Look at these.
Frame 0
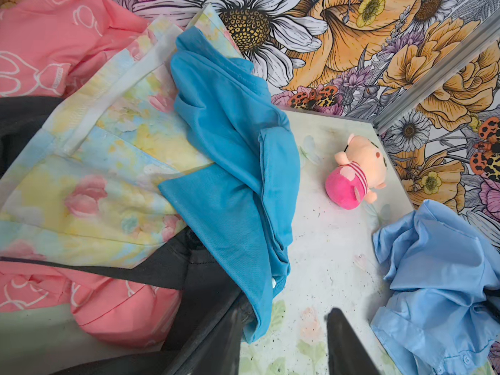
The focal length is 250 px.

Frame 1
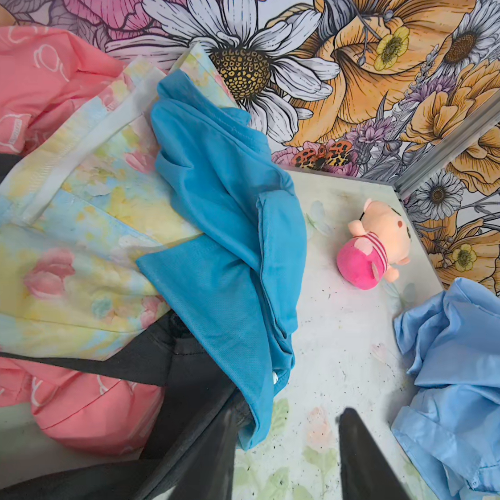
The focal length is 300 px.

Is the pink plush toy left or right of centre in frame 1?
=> Right
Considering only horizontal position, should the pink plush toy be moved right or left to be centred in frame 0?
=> Left
